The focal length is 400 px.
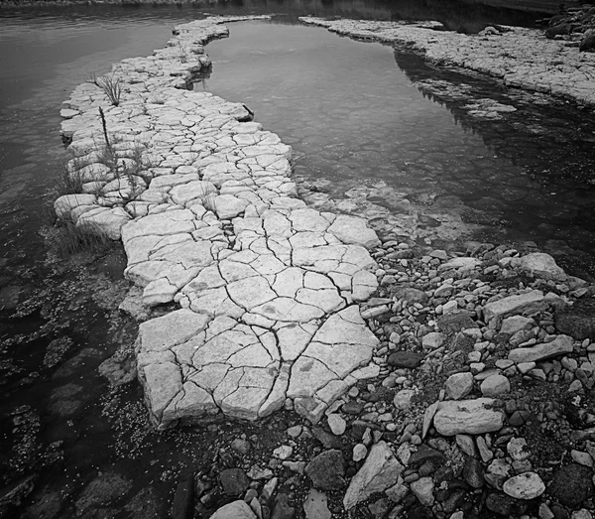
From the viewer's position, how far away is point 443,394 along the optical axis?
2229 millimetres

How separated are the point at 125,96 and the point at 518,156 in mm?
7315

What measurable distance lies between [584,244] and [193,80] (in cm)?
915

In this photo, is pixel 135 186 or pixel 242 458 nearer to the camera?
pixel 242 458

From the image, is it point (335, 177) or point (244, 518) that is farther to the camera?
point (335, 177)

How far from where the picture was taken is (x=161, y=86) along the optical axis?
8.89 metres

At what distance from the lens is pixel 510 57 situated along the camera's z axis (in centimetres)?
1034

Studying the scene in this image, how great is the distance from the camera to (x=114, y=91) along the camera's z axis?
25.8 feet

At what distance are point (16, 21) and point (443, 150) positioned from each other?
23.1 m

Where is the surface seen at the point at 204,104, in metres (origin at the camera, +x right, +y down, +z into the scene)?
(-1.77, -2.96, 7.58)

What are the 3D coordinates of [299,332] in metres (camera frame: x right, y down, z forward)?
(0.02, 0.52, 2.82)

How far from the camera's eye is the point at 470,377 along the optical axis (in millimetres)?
2209

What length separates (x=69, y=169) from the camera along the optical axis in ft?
17.0

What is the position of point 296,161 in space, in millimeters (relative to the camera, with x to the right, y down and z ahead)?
(-22, -1420, 5730)

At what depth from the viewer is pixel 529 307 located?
2.58 m

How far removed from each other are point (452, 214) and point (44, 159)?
5866mm

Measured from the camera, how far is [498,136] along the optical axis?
623 centimetres

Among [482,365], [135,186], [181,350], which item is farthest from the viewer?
[135,186]

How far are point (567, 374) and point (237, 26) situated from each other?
751 inches

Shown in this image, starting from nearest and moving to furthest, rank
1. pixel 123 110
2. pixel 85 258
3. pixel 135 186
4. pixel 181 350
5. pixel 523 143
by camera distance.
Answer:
pixel 181 350
pixel 85 258
pixel 135 186
pixel 523 143
pixel 123 110

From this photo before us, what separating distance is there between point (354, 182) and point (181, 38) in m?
12.5

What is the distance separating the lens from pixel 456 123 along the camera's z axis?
6.79m

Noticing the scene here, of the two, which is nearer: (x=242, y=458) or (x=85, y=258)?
(x=242, y=458)
